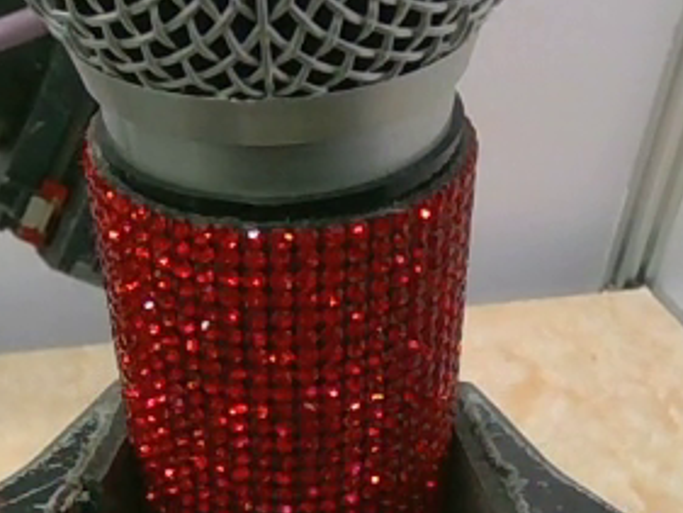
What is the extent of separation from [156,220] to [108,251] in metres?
0.012

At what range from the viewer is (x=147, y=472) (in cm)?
11.4

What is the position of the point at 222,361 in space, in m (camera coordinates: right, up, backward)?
(-0.011, -0.010, -0.097)

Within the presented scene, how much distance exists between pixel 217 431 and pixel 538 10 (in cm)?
67.2

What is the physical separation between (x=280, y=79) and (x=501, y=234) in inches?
29.91

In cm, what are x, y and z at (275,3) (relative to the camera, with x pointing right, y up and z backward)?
(-0.5, 1.8, -7.4)

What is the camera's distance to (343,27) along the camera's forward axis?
77 millimetres

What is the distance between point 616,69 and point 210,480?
72.8cm

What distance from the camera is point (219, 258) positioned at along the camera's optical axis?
9.1cm

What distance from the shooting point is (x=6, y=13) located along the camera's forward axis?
0.294 metres

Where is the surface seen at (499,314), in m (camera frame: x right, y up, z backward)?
(0.116, -0.043, -0.777)

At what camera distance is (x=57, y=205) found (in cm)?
30.0

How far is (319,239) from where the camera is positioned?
90 millimetres

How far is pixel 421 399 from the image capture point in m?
0.107

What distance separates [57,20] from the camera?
0.268 ft

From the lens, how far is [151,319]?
0.099m
